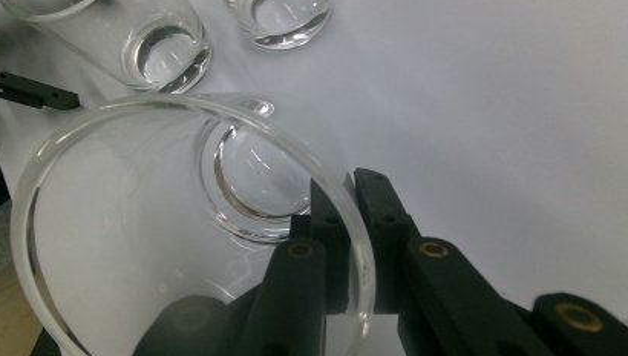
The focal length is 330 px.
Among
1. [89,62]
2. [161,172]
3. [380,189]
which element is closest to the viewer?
[380,189]

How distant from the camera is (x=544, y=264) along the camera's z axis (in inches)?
6.14

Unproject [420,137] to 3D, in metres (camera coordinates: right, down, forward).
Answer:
(0.059, -0.022, 0.184)

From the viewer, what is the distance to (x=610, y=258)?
152 millimetres

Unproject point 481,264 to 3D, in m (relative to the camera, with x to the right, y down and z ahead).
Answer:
(0.082, 0.042, 0.161)

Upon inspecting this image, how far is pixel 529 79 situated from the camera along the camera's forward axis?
181mm

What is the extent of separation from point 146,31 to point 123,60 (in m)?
0.03

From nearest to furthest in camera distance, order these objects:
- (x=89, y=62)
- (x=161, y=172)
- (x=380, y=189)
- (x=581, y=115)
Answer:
(x=380, y=189) → (x=161, y=172) → (x=581, y=115) → (x=89, y=62)

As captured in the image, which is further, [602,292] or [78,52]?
[78,52]

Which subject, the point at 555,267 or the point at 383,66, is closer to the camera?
the point at 555,267

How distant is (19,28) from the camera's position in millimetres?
266

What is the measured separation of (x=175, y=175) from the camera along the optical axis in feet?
0.48

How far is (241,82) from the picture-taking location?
0.21 meters

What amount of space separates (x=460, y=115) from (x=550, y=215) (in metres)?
0.07

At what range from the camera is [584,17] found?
184mm

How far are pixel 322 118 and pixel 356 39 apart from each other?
0.06m

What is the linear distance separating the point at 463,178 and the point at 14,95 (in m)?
0.27

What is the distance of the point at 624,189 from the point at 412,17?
0.14 meters

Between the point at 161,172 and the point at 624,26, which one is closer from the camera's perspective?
the point at 161,172

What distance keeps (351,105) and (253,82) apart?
0.07 m

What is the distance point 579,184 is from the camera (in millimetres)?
162

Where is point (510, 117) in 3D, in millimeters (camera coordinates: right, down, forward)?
(106, -33, 177)

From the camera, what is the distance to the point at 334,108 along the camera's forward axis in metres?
0.20
